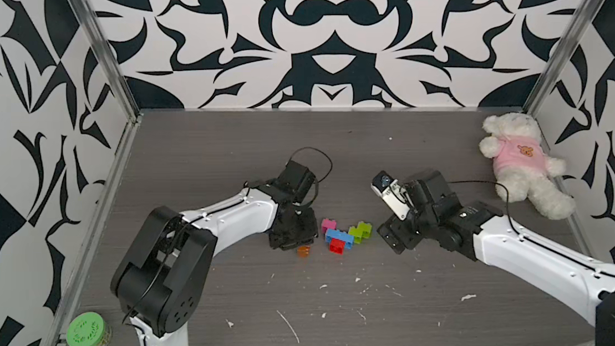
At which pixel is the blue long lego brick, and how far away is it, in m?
(349, 239), 0.938 m
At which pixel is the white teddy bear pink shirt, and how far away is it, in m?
(512, 141), 1.043 m
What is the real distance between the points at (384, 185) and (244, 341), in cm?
42.6
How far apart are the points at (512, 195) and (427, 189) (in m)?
0.355
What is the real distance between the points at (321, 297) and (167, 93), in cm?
72.5
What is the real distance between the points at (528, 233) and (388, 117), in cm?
72.9
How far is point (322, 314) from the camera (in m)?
0.864
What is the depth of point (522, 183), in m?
0.919
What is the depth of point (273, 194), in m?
0.695
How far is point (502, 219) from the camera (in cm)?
60.4
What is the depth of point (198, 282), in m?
0.507
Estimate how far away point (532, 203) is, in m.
0.987
